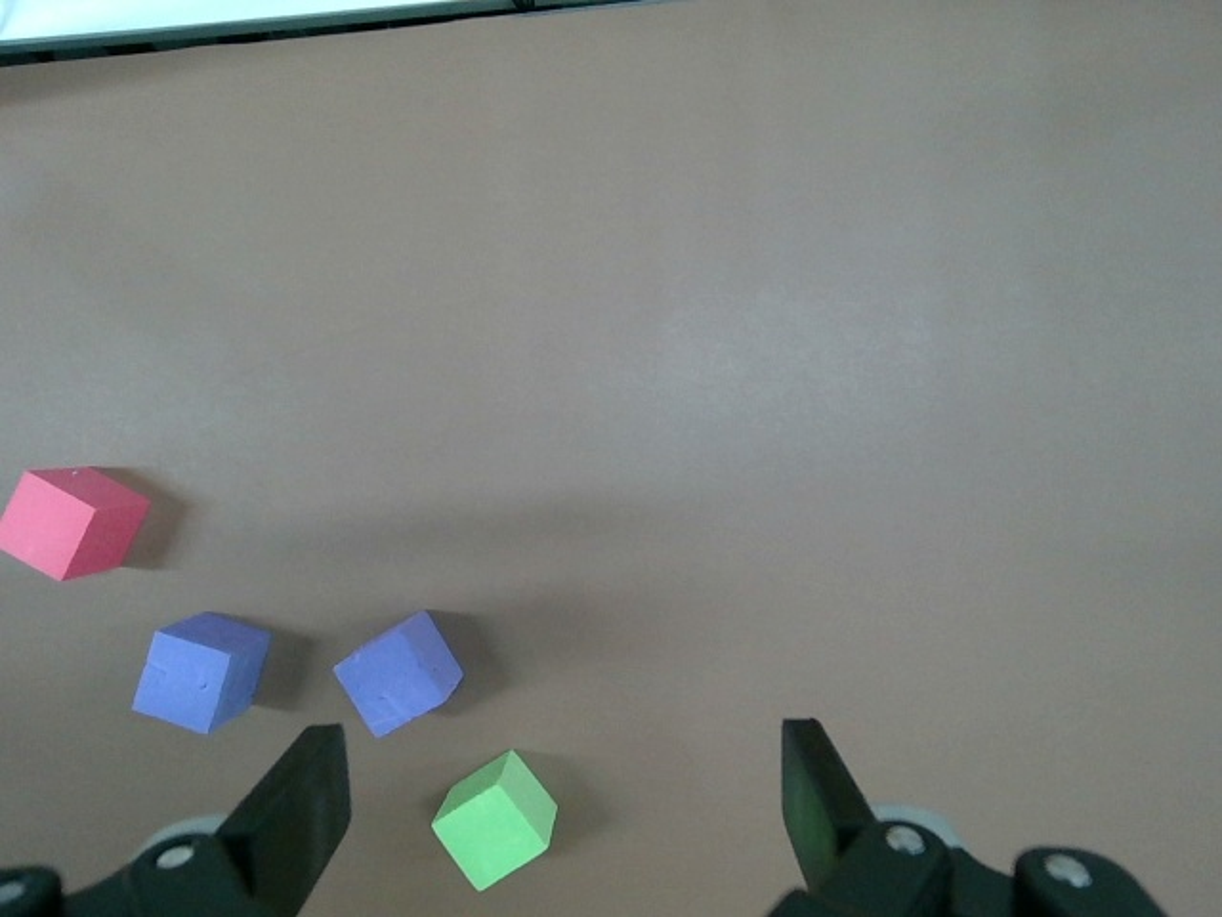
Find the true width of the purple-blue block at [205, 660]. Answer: Probably around 81 mm.
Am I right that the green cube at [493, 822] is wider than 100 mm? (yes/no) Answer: No
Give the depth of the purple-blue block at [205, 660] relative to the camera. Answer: Looks like 521 mm.
